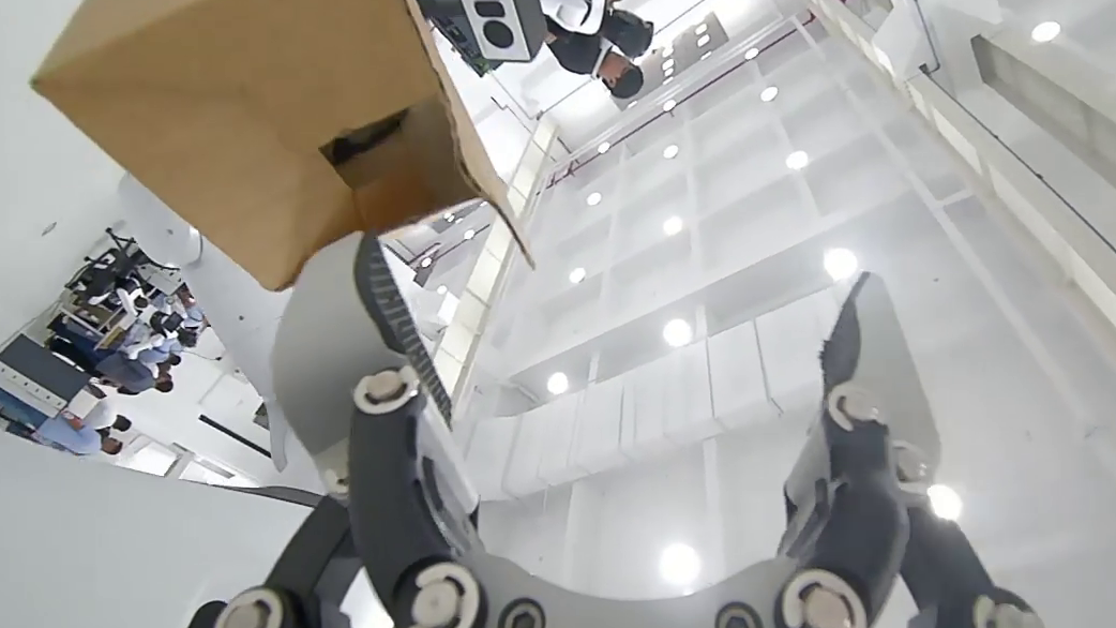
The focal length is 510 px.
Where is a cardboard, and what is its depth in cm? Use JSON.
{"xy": [237, 42], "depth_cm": 11.3}
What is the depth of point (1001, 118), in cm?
558.1
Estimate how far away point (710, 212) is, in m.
7.33
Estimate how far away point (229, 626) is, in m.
0.07
